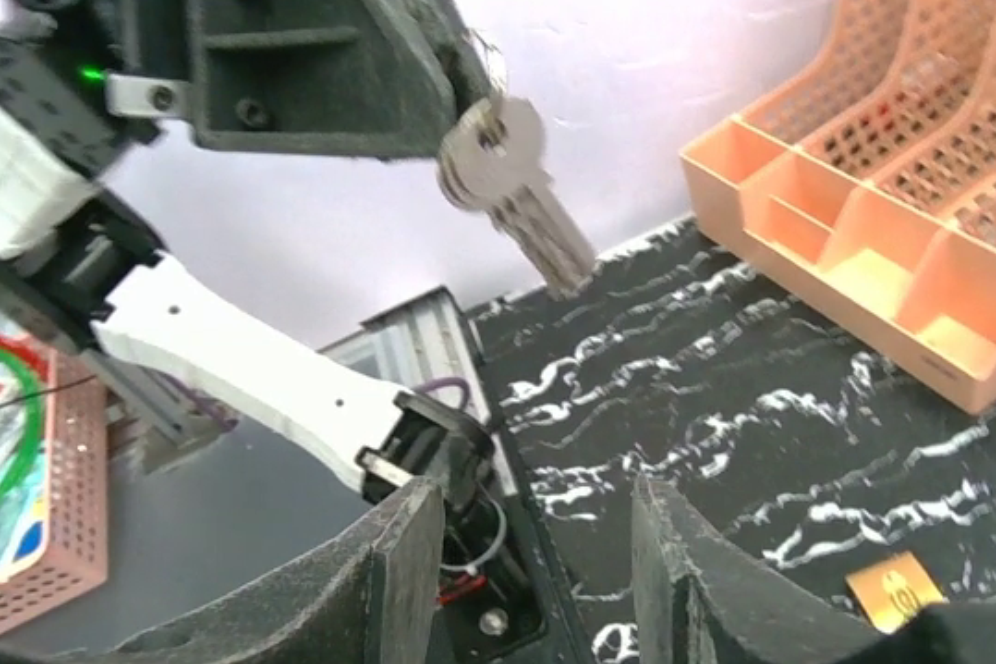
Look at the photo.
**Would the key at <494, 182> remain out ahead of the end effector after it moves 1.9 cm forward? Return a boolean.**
true

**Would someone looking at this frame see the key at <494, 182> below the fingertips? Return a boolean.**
false

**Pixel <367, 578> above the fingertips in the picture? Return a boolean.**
false

